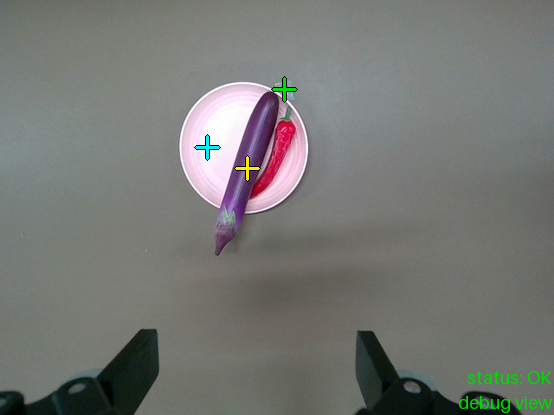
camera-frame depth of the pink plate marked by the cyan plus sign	526 millimeters.
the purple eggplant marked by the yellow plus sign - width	37 millimeters.
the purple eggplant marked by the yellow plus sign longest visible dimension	256 millimeters.
